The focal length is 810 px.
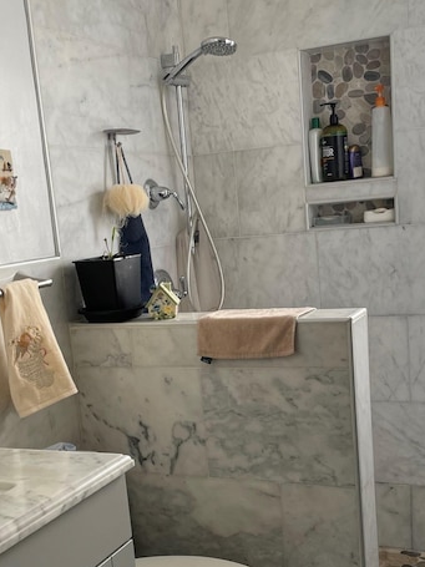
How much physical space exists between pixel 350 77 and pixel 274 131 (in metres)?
0.33

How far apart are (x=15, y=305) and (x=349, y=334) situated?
0.81 meters

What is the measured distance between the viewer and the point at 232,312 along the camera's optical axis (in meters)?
2.19

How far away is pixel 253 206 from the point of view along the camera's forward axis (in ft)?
10.2

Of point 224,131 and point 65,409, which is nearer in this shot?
point 65,409

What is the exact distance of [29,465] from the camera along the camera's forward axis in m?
1.52

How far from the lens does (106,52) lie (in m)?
2.62

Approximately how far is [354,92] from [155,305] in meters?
1.23

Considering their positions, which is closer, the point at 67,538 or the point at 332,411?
the point at 67,538

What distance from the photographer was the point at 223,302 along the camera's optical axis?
10.4ft

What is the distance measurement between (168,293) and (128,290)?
0.37 feet

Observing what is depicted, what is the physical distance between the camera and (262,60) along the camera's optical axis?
9.98 feet

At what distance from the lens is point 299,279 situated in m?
3.06

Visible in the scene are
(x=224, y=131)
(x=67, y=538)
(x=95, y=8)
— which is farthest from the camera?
(x=224, y=131)

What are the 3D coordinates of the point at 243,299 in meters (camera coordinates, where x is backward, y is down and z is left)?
(-3.17, 0.07, -0.12)

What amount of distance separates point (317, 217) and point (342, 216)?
10 cm

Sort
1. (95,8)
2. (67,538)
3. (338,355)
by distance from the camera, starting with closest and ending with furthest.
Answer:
(67,538)
(338,355)
(95,8)

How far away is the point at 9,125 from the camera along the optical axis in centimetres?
216

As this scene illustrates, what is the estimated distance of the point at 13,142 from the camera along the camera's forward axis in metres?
2.16

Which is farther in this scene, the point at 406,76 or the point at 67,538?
the point at 406,76

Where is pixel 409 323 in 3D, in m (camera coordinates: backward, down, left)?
(-2.89, 0.14, -0.70)

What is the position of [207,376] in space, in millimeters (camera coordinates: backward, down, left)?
(-2146, 250, 13)

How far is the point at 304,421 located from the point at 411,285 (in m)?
1.01
